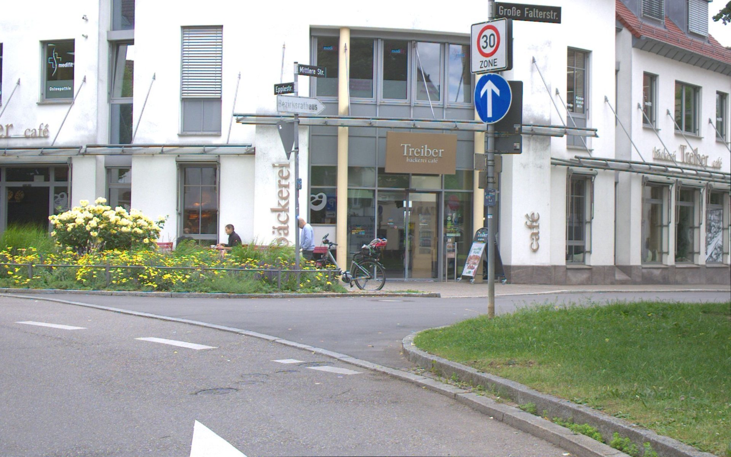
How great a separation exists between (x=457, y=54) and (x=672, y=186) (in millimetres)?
9857

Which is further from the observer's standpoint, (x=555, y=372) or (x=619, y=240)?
(x=619, y=240)

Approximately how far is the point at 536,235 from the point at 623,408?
25398mm

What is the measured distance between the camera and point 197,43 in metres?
32.7

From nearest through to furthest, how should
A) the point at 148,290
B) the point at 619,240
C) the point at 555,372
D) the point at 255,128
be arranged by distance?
the point at 555,372
the point at 148,290
the point at 255,128
the point at 619,240

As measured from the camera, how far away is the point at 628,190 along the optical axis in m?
37.7

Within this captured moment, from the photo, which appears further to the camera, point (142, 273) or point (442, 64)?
point (442, 64)

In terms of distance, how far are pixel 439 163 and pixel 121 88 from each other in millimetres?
8585

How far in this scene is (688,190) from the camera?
39.9 metres

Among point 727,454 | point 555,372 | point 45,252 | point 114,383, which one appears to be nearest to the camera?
point 727,454

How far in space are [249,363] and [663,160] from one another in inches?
1092

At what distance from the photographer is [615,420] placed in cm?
805

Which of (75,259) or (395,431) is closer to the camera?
(395,431)

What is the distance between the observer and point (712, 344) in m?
11.9

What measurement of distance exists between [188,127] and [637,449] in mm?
26290

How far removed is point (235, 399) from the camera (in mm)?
10375

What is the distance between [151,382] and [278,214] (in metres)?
20.7

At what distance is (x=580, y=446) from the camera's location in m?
7.84

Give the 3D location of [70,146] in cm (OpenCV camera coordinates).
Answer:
(-760, -199, 3388)

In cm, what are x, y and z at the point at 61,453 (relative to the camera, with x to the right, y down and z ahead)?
(-190, 144, 822)

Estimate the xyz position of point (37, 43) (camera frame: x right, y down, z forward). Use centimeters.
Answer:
(-857, -471, 3434)

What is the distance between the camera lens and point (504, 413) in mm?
9212

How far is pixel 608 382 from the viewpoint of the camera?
9.48 meters
